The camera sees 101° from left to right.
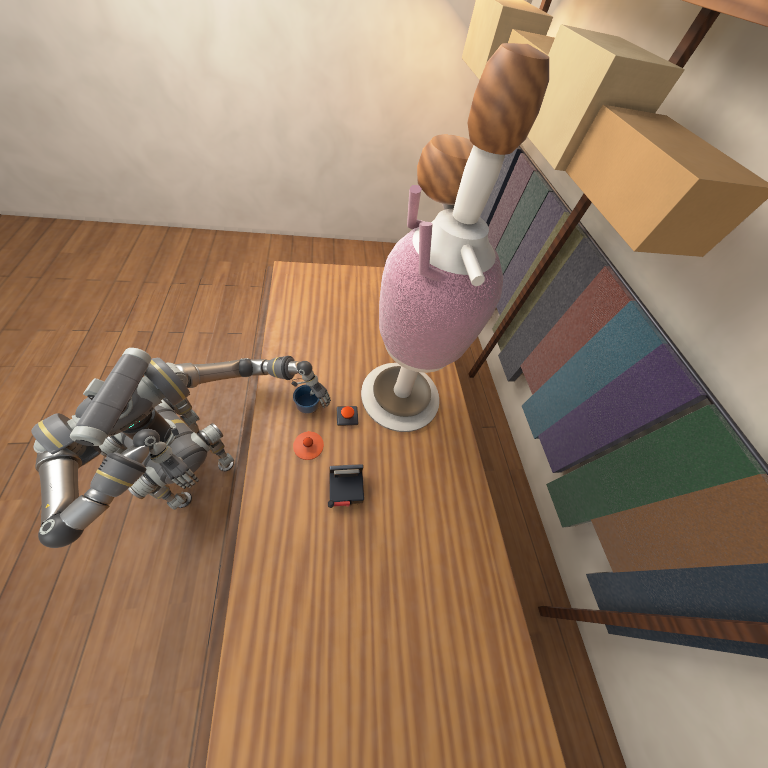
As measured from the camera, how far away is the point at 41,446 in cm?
103.4

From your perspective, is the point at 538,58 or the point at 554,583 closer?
the point at 538,58

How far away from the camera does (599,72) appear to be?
109.1 cm

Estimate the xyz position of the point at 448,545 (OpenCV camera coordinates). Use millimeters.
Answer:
(282, 706, 1372)

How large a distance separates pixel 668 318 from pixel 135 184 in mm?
4450

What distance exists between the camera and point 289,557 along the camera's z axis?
1.264 meters

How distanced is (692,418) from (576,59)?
1437 millimetres

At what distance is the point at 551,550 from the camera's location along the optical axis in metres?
2.192

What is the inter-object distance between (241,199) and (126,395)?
10.145ft

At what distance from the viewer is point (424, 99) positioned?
9.148 ft

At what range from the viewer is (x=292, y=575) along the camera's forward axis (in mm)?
1232

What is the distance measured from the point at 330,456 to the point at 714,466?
1505 mm

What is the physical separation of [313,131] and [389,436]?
9.783 feet

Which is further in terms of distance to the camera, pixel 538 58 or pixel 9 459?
pixel 9 459

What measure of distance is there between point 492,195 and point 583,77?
157.0 centimetres

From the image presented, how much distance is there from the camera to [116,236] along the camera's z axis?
3285 millimetres

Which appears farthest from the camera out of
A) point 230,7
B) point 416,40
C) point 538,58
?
point 416,40

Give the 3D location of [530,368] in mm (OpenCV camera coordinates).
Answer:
(1013, -107, 2170)

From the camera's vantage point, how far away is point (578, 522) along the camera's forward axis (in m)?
1.763

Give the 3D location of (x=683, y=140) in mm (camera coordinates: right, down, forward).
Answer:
(981, -798, 1029)

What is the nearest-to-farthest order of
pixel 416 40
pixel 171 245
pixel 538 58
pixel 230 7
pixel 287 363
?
pixel 538 58
pixel 287 363
pixel 230 7
pixel 416 40
pixel 171 245

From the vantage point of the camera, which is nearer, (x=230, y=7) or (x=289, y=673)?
(x=289, y=673)

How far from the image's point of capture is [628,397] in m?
1.463
